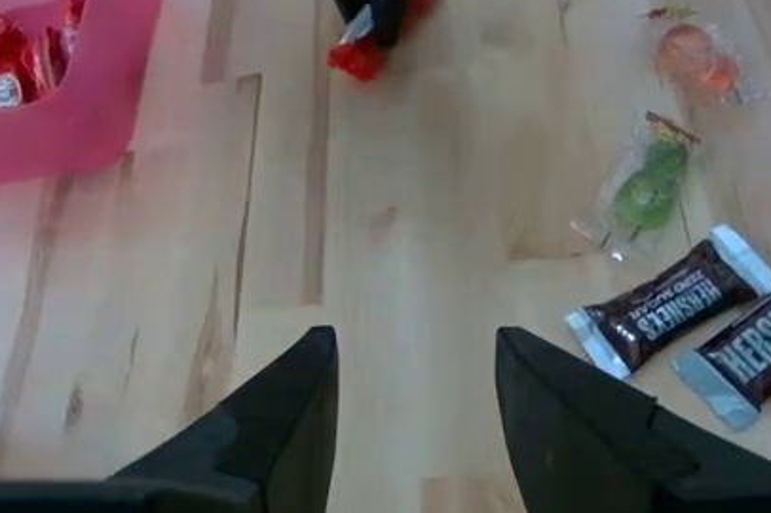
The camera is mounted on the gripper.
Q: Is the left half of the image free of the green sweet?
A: Yes.
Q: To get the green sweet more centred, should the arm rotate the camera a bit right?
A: Yes.
